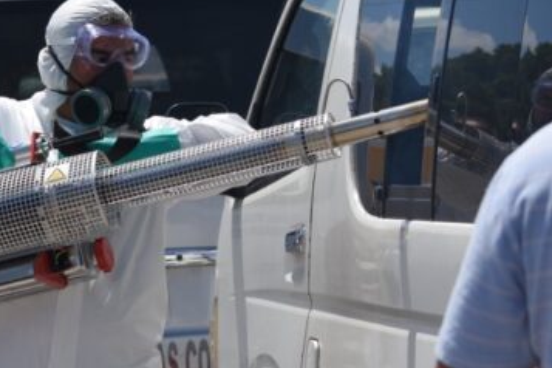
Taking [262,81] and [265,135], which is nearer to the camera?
[265,135]

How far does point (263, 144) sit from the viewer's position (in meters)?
3.69

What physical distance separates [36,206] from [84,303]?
444 millimetres

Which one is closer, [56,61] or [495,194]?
[495,194]

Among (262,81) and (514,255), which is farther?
(262,81)

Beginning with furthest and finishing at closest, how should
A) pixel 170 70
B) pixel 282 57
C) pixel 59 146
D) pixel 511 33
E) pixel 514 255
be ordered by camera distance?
1. pixel 170 70
2. pixel 282 57
3. pixel 59 146
4. pixel 511 33
5. pixel 514 255

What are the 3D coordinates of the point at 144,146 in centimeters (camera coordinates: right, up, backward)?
(-31, 9, -422)

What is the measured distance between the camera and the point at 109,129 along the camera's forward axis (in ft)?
14.0

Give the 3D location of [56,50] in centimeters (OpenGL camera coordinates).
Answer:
(-54, 33, -432)

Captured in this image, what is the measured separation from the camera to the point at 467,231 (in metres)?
3.42

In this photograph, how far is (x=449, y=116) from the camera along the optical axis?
3686 millimetres

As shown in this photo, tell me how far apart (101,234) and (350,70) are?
777mm

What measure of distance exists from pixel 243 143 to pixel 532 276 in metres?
1.61

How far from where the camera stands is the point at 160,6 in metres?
6.92

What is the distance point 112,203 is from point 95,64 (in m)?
0.51

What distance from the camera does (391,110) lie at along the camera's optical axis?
365 cm

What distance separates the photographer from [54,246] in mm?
4032

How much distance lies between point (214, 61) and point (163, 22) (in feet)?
0.83

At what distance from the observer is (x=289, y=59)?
4.98m

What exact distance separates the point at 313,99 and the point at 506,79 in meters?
1.25

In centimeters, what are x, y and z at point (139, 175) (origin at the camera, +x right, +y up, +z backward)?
(-30, 2, -389)

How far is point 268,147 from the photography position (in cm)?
369

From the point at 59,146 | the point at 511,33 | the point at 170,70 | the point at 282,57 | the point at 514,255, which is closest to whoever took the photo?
the point at 514,255
